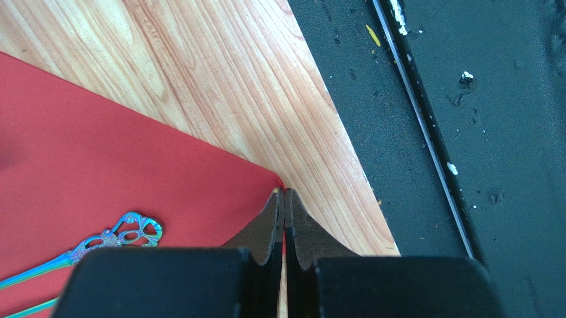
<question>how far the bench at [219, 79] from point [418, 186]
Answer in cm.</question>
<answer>Approximately 12.0 centimetres.</answer>
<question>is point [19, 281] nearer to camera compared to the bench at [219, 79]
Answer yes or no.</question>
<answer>No.</answer>
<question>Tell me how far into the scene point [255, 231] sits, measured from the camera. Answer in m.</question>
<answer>Approximately 0.091 metres.</answer>
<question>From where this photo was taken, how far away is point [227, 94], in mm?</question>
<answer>Approximately 141 millimetres.</answer>
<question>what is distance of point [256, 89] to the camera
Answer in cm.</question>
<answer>Approximately 13.9 centimetres.</answer>
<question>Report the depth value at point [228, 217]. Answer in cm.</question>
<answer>Approximately 15.9 centimetres.</answer>
